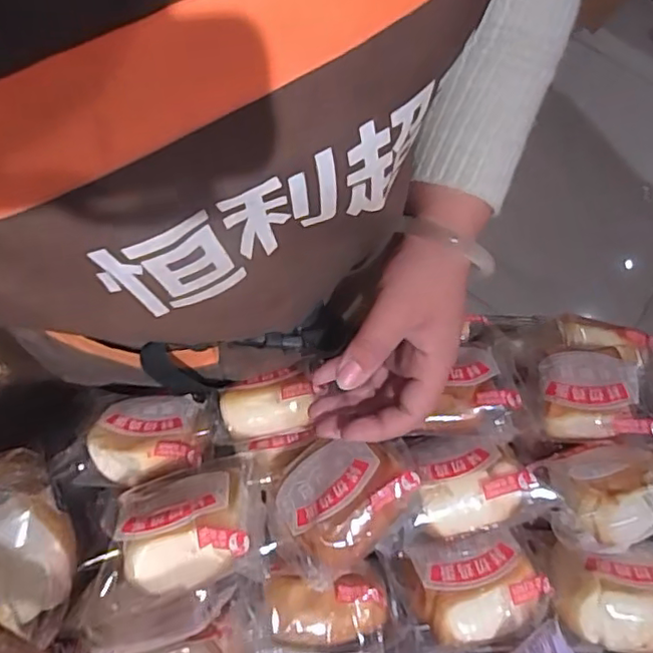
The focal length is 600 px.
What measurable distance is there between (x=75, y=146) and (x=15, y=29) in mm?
40

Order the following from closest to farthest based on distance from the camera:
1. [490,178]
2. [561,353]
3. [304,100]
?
1. [304,100]
2. [490,178]
3. [561,353]

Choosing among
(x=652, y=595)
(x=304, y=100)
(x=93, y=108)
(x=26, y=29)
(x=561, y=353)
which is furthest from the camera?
(x=561, y=353)

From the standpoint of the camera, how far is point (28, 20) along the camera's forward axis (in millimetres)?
169

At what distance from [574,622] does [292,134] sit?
404 millimetres

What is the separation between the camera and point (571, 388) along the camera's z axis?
1.636ft

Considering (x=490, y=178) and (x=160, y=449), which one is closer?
(x=490, y=178)

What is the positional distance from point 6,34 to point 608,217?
60.76 inches

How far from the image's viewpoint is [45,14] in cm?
17.0

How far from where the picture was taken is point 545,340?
592 millimetres

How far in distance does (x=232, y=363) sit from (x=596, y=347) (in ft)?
1.015

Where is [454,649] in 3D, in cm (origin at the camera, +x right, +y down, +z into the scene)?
(8.8, 21.4, 45.1)

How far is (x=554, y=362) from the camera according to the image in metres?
0.518

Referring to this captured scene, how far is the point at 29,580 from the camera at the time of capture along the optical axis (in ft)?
1.447

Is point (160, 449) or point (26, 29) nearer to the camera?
point (26, 29)

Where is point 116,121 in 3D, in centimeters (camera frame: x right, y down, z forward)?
(-7.2, -7.0, 19.7)

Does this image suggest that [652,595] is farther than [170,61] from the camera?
Yes

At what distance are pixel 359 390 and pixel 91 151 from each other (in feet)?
0.867

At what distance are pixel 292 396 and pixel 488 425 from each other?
0.517 ft

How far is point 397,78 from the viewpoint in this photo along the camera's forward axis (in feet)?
0.791

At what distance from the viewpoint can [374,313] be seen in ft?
1.204

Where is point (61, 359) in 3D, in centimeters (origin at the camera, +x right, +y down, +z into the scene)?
(-21.8, 2.3, 50.9)

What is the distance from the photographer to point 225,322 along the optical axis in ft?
1.099
